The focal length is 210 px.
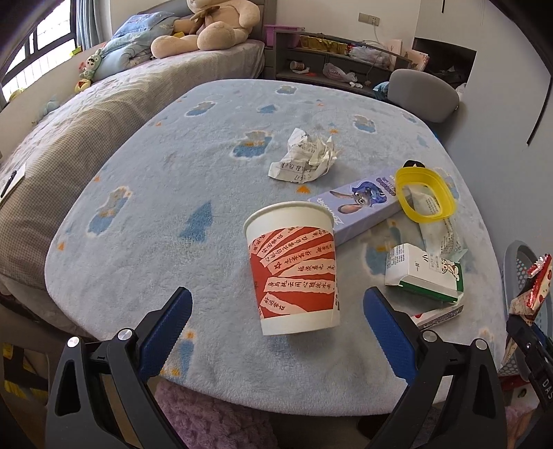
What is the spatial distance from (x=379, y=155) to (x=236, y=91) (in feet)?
1.266

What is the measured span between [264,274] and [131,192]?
0.766ft

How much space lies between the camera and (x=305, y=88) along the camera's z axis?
1.564 feet

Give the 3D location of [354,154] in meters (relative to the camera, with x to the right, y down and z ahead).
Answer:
(0.118, -0.126, 0.297)

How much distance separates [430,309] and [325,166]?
7.76 inches

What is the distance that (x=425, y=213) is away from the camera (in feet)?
0.657

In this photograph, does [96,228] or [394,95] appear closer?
[96,228]

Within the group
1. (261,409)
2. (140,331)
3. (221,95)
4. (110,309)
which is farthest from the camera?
(221,95)

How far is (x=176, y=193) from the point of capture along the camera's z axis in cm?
23.4

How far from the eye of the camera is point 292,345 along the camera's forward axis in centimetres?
15.0

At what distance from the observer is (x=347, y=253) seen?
19.9 centimetres

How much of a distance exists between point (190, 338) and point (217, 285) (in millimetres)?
53

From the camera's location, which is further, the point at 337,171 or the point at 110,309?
the point at 337,171

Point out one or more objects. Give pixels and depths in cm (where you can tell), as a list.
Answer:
- paper cup [294,266]: 12.4 cm
- snack wrapper [532,286]
- blue-covered table [155,193]: 23.4 cm
- basket [518,272]

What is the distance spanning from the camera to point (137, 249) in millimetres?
189

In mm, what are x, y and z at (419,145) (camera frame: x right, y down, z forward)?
(303, -193, 350)

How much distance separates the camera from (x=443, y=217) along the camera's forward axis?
0.170 meters

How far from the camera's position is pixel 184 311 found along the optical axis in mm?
100
